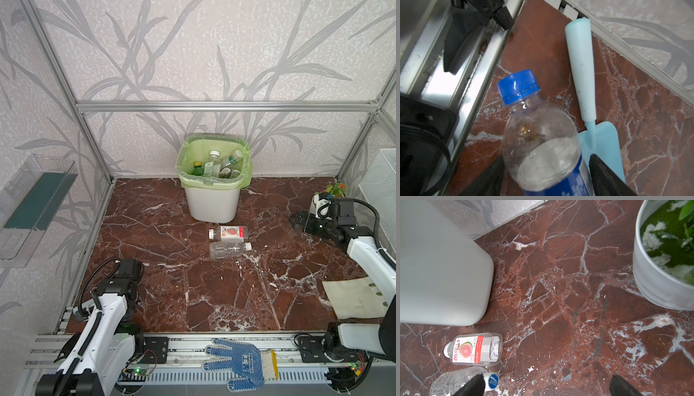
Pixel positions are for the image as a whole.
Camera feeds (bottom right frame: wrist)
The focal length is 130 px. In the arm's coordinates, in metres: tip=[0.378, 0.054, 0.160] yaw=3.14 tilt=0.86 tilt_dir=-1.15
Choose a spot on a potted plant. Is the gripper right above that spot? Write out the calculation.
Potted plant: pixel (660, 281)
Going straight down, the gripper lands at: (581, 362)
Gap right in the picture ≈ 0.096 m
Gap up in the picture ≈ 0.075 m
Picture right, in the arm's axes = (cos(yaw), sin(yaw)) = (cos(3.14), sin(3.14)) = (-1.000, 0.002)
Picture up, in the arm's axes = (-sin(yaw), cos(yaw)) = (-0.002, -1.000)
Move = gap right × picture right + gap up × picture up = 0.096 × (-1.000, 0.002) + 0.075 × (-0.002, -1.000) = (-0.096, -0.075) m
Goal = tip + move = (0.378, 0.054) + (-0.096, -0.075) = (0.282, -0.021) m
Length of the move = √((-0.096)² + (-0.075)²) = 0.122 m
Lined up (within 0.02 m)? 0.122 ≥ 0.02, so no
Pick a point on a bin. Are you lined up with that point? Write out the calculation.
Bin: pixel (417, 271)
Going straight down, the gripper lands at: (581, 362)
Gap right in the picture ≈ -0.214 m
Gap up in the picture ≈ 0.133 m
Picture right, in the arm's axes = (cos(yaw), sin(yaw)) = (cos(3.14), sin(3.14)) = (-1.000, 0.002)
Picture up, in the arm's axes = (-sin(yaw), cos(yaw)) = (-0.002, -1.000)
Move = gap right × picture right + gap up × picture up = -0.214 × (-1.000, 0.002) + 0.133 × (-0.002, -1.000) = (0.214, -0.133) m
Goal = tip + move = (0.378, 0.054) + (0.214, -0.133) = (0.592, -0.079) m
Length of the move = √(0.214² + (-0.133)²) = 0.252 m
Lined up (within 0.02 m)? 0.252 ≥ 0.02, so no
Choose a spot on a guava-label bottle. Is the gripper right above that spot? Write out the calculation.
Guava-label bottle: pixel (474, 349)
Going straight down, the gripper lands at: (581, 362)
Gap right in the picture ≈ -0.212 m
Gap up in the picture ≈ 0.022 m
Picture right, in the arm's axes = (cos(yaw), sin(yaw)) = (cos(3.14), sin(3.14)) = (-1.000, 0.002)
Picture up, in the arm's axes = (-sin(yaw), cos(yaw)) = (-0.002, -1.000)
Move = gap right × picture right + gap up × picture up = -0.212 × (-1.000, 0.002) + 0.022 × (-0.002, -1.000) = (0.212, -0.022) m
Goal = tip + move = (0.378, 0.054) + (0.212, -0.022) = (0.590, 0.032) m
Length of the move = √(0.212² + (-0.022)²) = 0.213 m
Lined up (within 0.02 m)? 0.213 ≥ 0.02, so no
